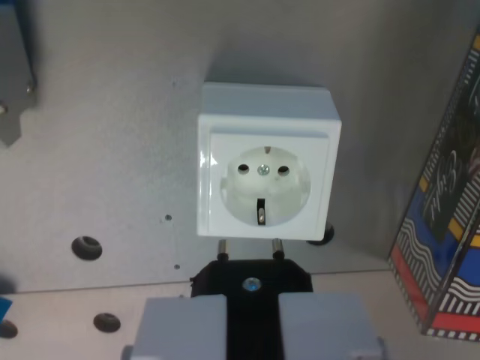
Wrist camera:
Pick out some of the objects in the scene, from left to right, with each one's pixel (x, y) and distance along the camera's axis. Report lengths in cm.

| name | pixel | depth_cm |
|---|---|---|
| white power socket | [267, 154] | 20.9 |
| colorful patterned box | [434, 259] | 22.2 |

